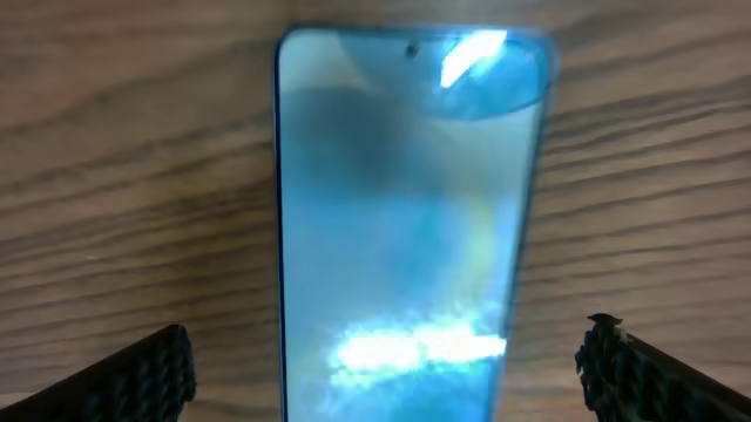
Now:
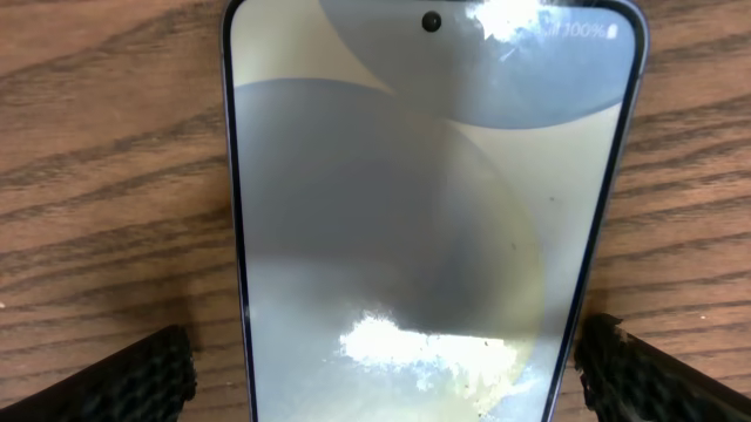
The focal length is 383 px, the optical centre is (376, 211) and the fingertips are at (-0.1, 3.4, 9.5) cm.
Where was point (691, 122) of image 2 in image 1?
[593, 117]
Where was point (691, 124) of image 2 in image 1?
[593, 119]
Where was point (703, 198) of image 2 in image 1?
[603, 172]
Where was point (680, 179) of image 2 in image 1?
[588, 158]
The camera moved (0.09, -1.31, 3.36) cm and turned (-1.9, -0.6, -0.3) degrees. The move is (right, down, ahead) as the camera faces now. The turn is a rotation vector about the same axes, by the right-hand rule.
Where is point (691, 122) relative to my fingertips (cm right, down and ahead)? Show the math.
Match in image 1: (593, 117)
Lens distortion: small
With the camera's turn undone = (593, 117) rotated by (1.9, 0.6, 0.3) degrees = (601, 104)
Disparity in x = 601 - 691 = -90 px
Pixels from centre = 601 - 376 = 225 px
Depth = (focal length * move right - pixels from centre * move ahead) / disparity = (383 * 0.09 - 225 * 3.36) / (-90) = (34.47 - 756) / (-90) = -721.53 / (-90) = 8.0 cm
Right of the camera = (x - centre x) * depth / focal length = (691 - 376) * 8.0 / 383 = 6.6 cm
Down from the camera = (y - centre y) * depth / focal length = (122 - 211) * 8.0 / 383 = -1.9 cm
Offset = (right, down, depth) - fingertips = (6.6, -1.9, 8.0) - (-0.1, 3.4, 9.5) = (6.7, -5.3, -1.5) cm
If I closed now, would that point be between the fingertips? no
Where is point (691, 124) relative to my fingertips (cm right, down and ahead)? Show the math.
Match in image 1: (593, 119)
Lens distortion: small
With the camera's turn undone = (593, 119) rotated by (1.9, 0.6, 0.3) degrees = (601, 106)
Disparity in x = 601 - 691 = -90 px
Pixels from centre = 601 - 376 = 225 px
Depth = (focal length * move right - pixels from centre * move ahead) / disparity = (383 * 0.09 - 225 * 3.36) / (-90) = (34.47 - 756) / (-90) = -721.53 / (-90) = 8.0 cm
Right of the camera = (x - centre x) * depth / focal length = (691 - 376) * 8.0 / 383 = 6.6 cm
Down from the camera = (y - centre y) * depth / focal length = (124 - 211) * 8.0 / 383 = -1.8 cm
Offset = (right, down, depth) - fingertips = (6.6, -1.8, 8.0) - (-0.1, 3.4, 9.5) = (6.7, -5.2, -1.5) cm
If I closed now, would that point be between the fingertips? no
